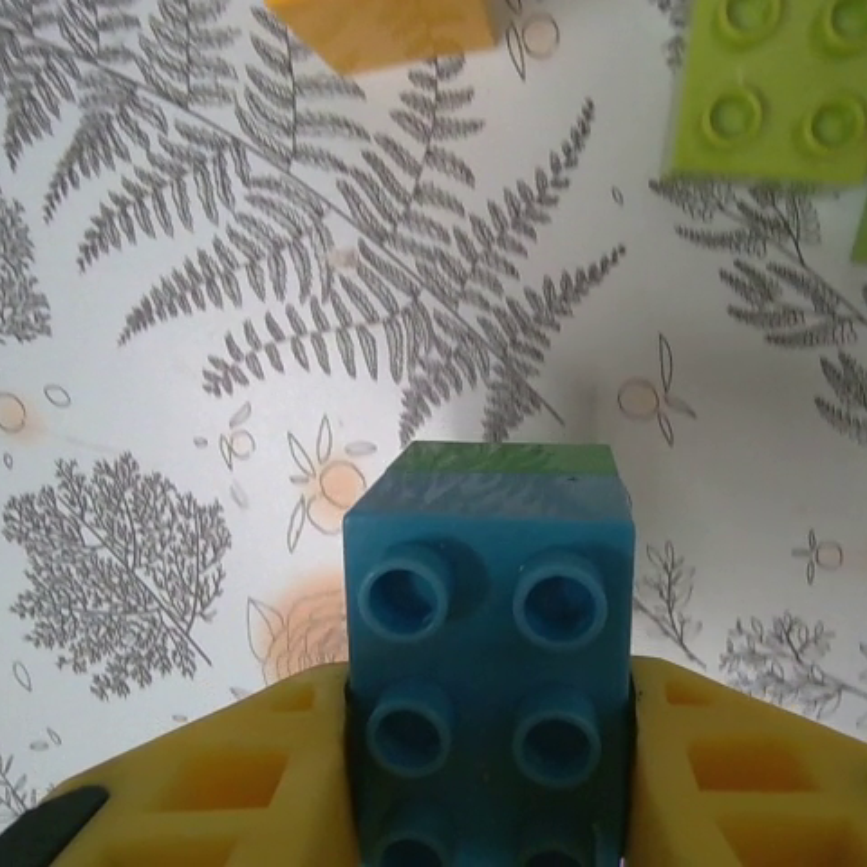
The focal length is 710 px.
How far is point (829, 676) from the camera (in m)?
0.153
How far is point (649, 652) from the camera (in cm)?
15.7
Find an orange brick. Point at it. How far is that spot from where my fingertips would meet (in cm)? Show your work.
Where the fingertips would meet: pixel (487, 701), depth ≈ 9.3 cm
Orange brick: pixel (383, 27), depth ≈ 11.9 cm
Ahead = object depth − fingertip depth = 11.9 − 9.3 = 2.6 cm
Right of the fingertips ≈ -1.7 cm
Down from the fingertips ≈ -10.4 cm
Distance = √(ahead² + right² + down²) = √(2.6² + (-1.7)² + (-10.4)²) = 10.9 cm
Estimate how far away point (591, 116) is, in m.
0.136
